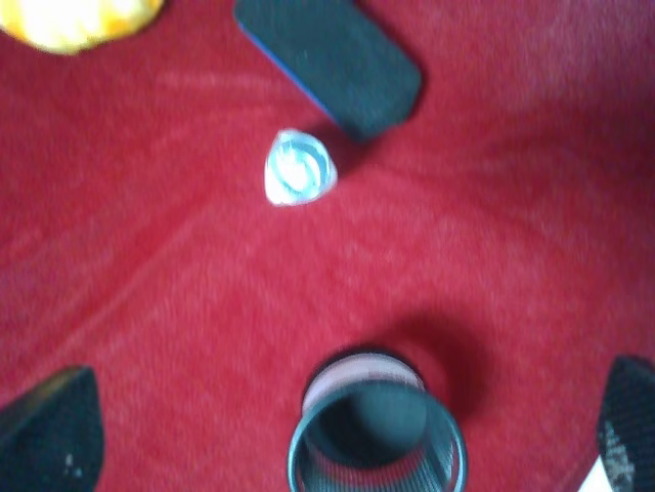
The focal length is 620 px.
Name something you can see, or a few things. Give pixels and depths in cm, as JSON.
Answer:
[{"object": "blurred bottle cap", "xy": [298, 167], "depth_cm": 30.1}]

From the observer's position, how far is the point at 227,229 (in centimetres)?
39.5

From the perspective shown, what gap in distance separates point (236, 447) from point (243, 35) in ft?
0.857

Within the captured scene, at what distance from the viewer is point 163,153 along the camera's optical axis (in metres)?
0.392

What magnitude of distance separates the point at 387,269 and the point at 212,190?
0.122m

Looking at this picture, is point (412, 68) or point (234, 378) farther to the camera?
point (234, 378)

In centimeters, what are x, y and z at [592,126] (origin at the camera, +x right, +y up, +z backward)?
(16.7, 7.3, -39.5)

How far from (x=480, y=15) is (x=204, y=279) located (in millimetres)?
239

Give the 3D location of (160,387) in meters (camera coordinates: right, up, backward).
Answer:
(-0.107, -0.093, -0.403)

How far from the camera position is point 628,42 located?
0.392 meters

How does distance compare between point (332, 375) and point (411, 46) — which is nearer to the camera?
point (332, 375)

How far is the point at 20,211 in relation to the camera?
39.4 cm

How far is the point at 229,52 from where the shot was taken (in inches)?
15.27

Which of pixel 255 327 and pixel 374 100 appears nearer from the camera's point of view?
pixel 374 100

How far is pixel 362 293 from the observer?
398 millimetres

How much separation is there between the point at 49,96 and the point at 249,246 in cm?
15.4

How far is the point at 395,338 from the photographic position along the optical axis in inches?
15.75

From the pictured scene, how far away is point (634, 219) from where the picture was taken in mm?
399
